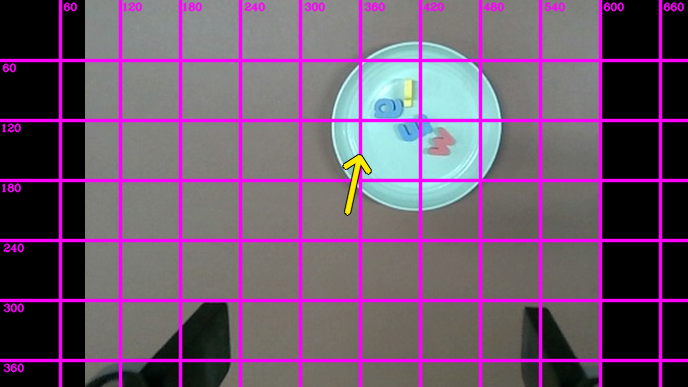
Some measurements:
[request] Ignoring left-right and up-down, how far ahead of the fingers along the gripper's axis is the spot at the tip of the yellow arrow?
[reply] 444 millimetres
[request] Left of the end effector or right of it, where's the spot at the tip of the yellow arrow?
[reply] left
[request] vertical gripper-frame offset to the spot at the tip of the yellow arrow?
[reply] 6 millimetres up
